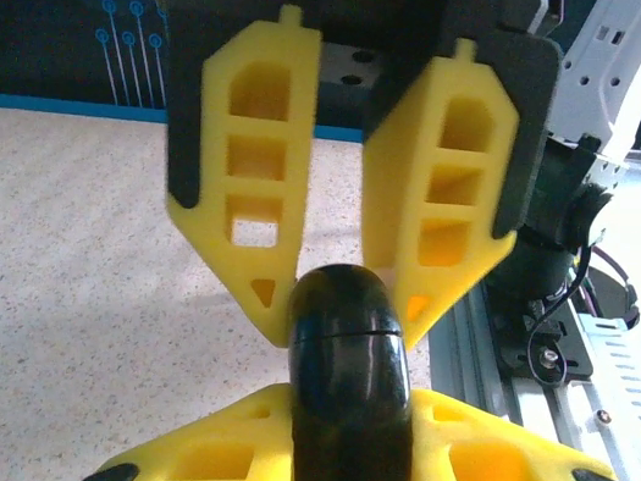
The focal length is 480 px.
The black charging case at (348, 426) is at a depth of 0.069 m.
The surface at (351, 296) appears at a camera distance of 0.080 m.
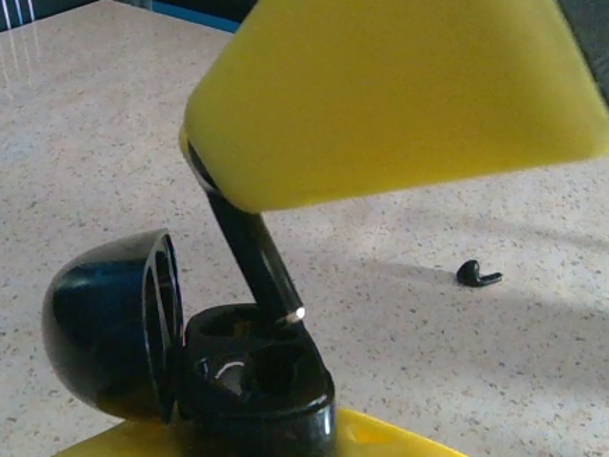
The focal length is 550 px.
The open black charging case at (257, 453) is at a depth of 0.059 m.
The surface at (358, 295) appears at a camera distance of 0.345 m.
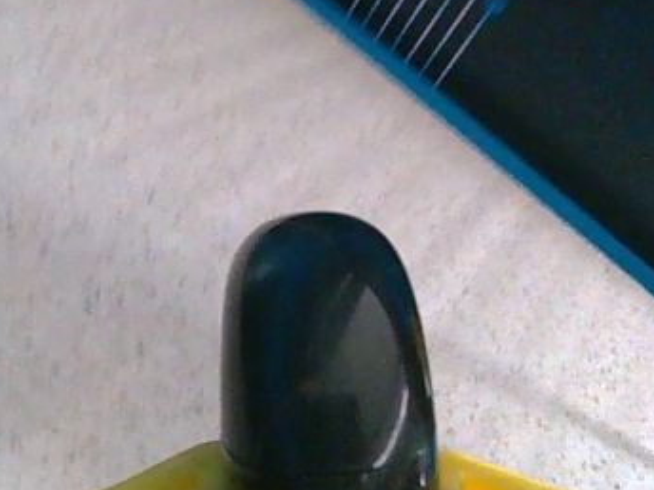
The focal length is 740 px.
The glossy black round case at (326, 392) is at a depth of 0.065 m.
The surface at (442, 479) appears at a camera distance of 0.079 m.
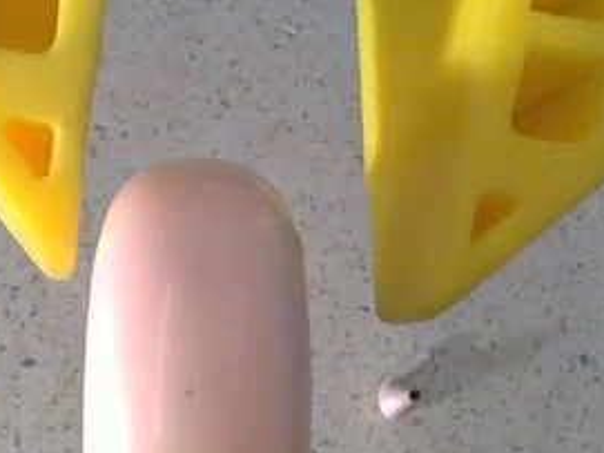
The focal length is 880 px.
The whitish earbud at (406, 396) is at a depth of 0.332 m.
The surface at (83, 1) appears at a camera distance of 0.084 m.
